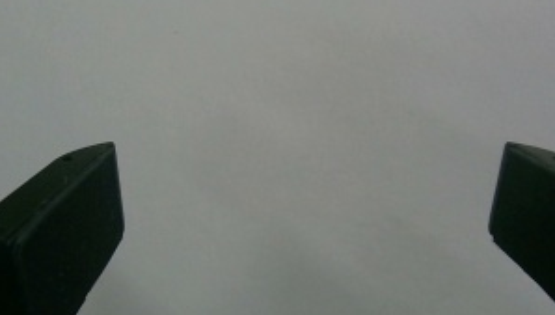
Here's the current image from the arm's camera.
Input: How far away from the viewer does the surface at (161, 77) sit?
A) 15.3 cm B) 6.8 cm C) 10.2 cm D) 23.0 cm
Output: D
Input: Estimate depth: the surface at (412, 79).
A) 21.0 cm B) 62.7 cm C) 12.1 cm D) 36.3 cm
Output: A
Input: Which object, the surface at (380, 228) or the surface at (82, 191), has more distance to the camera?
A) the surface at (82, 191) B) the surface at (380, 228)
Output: B
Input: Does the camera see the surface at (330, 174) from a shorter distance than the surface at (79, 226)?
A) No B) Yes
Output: A
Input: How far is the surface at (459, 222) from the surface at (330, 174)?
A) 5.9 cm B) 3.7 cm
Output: A
